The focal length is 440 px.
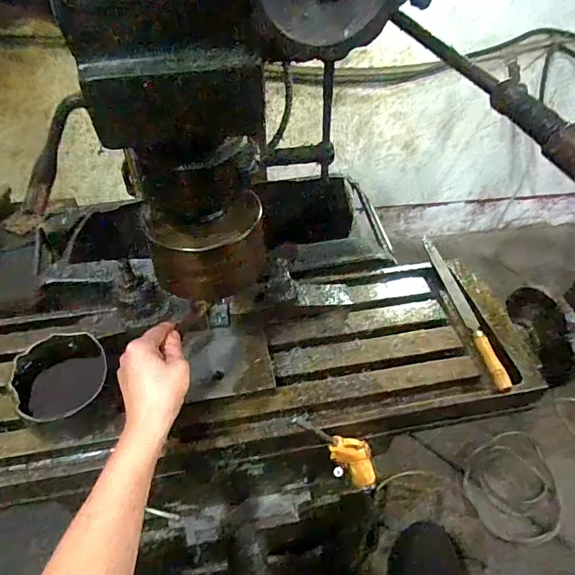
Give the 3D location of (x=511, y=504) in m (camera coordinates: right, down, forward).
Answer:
(0.663, 0.644, 1.304)

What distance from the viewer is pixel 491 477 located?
1343 millimetres

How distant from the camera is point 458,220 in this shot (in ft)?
6.830

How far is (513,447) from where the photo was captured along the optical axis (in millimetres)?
1334

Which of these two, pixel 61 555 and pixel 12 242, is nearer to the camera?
pixel 61 555

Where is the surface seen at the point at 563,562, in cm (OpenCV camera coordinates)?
(76.1, 75.8, 121.3)

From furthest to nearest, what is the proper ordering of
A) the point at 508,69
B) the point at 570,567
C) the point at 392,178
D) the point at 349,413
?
1. the point at 392,178
2. the point at 508,69
3. the point at 570,567
4. the point at 349,413

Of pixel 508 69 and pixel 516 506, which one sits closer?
pixel 516 506

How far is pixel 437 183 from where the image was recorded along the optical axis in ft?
6.224

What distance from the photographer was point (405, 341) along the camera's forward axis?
0.586m

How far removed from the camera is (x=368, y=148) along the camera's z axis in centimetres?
177.4

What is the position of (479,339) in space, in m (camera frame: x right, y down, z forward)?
(0.253, 0.069, 0.578)

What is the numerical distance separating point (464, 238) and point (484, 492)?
121.1 centimetres

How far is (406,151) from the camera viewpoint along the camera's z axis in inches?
70.03

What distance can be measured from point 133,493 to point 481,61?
73.07 inches

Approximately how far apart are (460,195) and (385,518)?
1.470m

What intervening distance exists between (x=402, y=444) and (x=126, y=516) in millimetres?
1248

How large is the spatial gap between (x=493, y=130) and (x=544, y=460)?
1278 millimetres

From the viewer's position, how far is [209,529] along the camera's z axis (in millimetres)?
581

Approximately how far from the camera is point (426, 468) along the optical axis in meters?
1.401

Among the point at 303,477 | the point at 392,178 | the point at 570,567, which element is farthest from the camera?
the point at 392,178

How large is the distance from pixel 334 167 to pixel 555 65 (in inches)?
37.55

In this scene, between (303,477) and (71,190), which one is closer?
(303,477)
